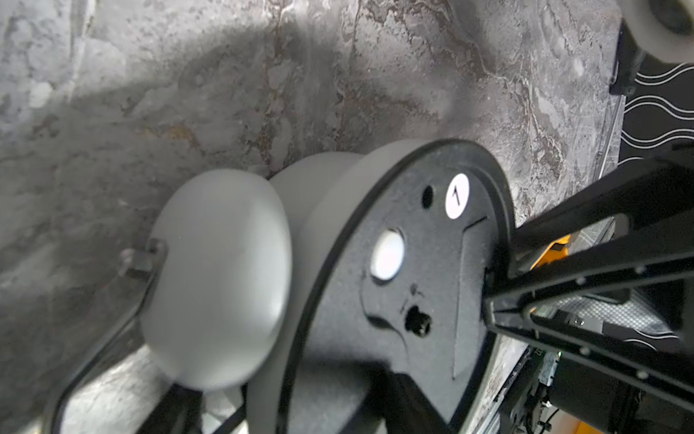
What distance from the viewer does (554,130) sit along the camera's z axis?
1.003 ft

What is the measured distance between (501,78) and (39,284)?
0.233m

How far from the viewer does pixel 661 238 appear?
0.143 m

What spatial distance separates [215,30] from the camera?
0.293ft

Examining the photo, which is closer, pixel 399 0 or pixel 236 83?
pixel 236 83

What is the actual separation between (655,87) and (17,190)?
0.680 meters

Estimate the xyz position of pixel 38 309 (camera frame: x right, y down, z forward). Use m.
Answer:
(-0.071, 0.020, 0.073)

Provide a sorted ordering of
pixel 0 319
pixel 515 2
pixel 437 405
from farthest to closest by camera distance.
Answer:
1. pixel 515 2
2. pixel 437 405
3. pixel 0 319

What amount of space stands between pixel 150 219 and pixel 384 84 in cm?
10.1

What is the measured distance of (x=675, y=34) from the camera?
150mm

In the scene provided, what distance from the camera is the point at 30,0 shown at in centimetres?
6.1

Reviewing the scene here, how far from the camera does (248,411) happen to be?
81mm

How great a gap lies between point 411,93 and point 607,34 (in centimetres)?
30.8

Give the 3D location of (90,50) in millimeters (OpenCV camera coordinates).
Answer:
(-57, -35, 70)

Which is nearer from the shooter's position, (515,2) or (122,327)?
(122,327)

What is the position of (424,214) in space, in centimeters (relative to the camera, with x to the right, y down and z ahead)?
(1.9, -0.1, 9.7)

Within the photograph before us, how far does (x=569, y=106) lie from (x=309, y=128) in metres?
0.286

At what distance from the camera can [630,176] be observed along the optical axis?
0.172 meters

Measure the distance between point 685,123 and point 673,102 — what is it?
0.032 metres

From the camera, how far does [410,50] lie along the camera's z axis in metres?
0.151

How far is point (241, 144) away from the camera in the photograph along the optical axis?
10.2cm

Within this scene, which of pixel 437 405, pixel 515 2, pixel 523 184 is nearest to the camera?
pixel 437 405
